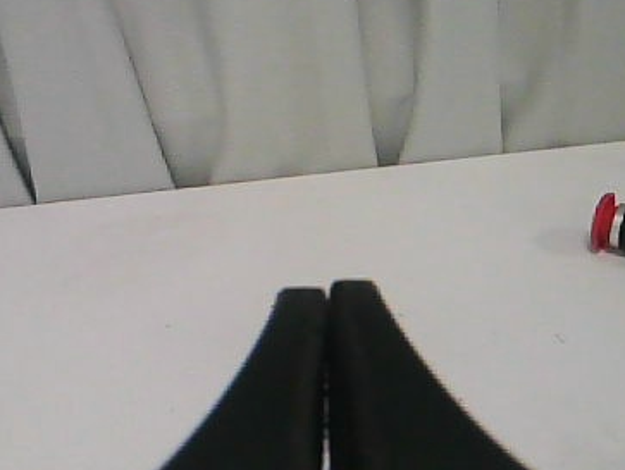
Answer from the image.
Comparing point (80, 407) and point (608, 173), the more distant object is point (608, 173).
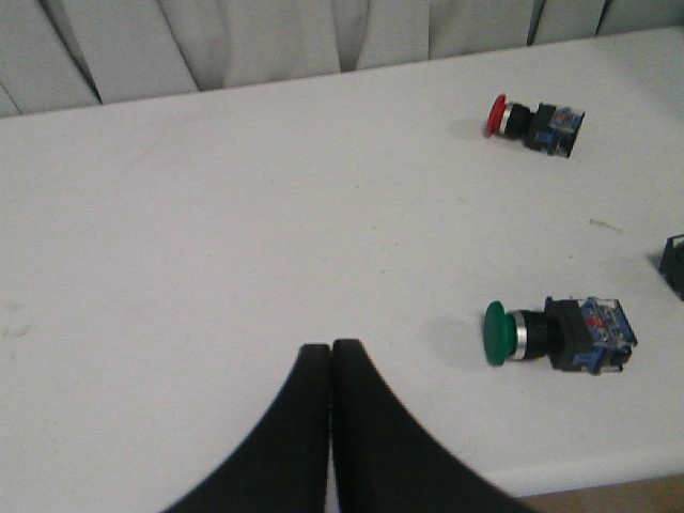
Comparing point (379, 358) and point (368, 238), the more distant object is point (368, 238).
